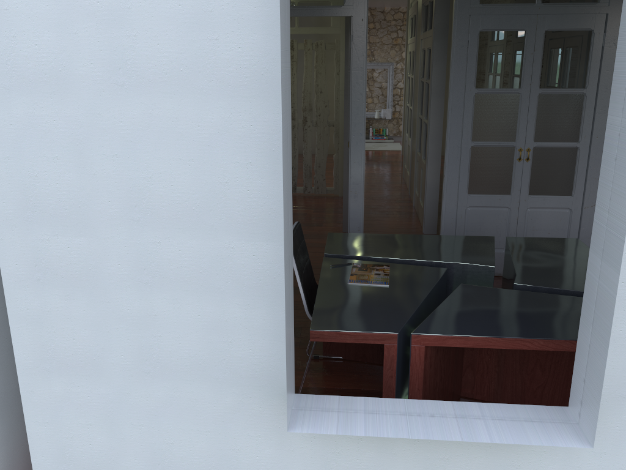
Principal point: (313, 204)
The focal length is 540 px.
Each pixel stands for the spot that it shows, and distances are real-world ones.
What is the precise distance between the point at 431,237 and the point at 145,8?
2.60 metres

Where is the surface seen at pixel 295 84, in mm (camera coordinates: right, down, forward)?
(-235, -1624, 7298)

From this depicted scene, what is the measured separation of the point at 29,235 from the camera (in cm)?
187

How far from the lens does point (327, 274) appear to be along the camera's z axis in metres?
3.09

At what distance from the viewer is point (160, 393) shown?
6.51 ft

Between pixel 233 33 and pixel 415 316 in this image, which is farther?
pixel 415 316

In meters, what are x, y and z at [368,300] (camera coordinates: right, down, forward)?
(0.28, 0.48, 2.75)

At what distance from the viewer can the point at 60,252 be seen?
1874mm

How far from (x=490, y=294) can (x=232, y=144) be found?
68.5 inches

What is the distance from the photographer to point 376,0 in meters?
10.8

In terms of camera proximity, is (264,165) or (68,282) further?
(68,282)

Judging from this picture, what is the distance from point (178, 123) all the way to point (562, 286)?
7.38 ft

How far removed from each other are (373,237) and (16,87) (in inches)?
98.0

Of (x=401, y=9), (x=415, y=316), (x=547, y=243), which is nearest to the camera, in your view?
(x=415, y=316)

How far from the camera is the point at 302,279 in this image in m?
2.95

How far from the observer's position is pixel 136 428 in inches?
80.1

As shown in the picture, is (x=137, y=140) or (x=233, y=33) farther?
(x=137, y=140)

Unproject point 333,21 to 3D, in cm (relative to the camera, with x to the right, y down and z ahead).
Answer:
(27, -238, 701)

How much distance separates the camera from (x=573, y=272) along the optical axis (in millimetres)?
3102

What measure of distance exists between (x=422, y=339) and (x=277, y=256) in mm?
957

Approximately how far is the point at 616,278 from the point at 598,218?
0.20 m

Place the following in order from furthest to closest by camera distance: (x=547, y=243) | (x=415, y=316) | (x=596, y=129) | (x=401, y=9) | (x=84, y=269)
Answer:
1. (x=401, y=9)
2. (x=596, y=129)
3. (x=547, y=243)
4. (x=415, y=316)
5. (x=84, y=269)

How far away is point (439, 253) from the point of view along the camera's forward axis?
11.2 feet
